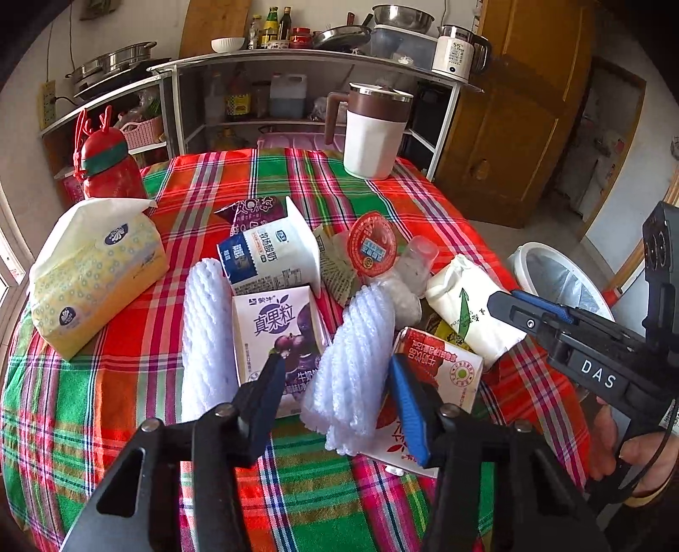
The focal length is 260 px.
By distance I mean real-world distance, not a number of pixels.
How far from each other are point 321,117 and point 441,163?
0.59m

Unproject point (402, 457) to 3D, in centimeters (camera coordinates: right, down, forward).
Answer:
(3.1, 7.7, 10.2)

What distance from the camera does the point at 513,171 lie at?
1.07 m

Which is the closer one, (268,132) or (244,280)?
(244,280)

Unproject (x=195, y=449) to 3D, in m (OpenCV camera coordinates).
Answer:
(-0.039, 0.044, 0.055)

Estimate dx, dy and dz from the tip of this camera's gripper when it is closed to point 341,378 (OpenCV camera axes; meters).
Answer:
(0.002, -0.001, -0.030)

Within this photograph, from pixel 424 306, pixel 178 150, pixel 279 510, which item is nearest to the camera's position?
pixel 279 510

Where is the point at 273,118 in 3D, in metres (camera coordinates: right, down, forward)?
(-0.272, -0.762, 0.943)

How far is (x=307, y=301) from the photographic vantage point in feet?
0.51

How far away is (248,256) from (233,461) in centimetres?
12.3

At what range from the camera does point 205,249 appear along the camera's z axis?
0.22 metres

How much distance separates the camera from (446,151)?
39.64 inches

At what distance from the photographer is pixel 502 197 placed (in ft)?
3.94

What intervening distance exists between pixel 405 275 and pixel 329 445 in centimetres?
14.4

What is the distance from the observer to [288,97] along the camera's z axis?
2.849 ft

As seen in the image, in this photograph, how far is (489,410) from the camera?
0.504 ft

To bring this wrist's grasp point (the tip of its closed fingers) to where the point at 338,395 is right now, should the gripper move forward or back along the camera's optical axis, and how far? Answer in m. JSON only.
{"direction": "back", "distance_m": 0.035}

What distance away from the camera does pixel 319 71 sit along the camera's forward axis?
893mm

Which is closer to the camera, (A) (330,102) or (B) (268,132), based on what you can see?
(A) (330,102)

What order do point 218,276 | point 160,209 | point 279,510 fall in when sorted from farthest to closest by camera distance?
point 160,209 → point 218,276 → point 279,510

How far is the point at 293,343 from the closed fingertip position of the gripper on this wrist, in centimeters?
2.6

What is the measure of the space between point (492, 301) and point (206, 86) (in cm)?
125.3

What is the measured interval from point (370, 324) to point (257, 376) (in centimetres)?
6.4

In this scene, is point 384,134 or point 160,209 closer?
point 160,209

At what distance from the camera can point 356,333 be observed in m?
0.13

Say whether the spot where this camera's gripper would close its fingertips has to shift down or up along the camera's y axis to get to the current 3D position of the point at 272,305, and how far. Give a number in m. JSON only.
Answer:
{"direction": "up", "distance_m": 0.027}

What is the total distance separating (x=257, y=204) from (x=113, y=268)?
128mm
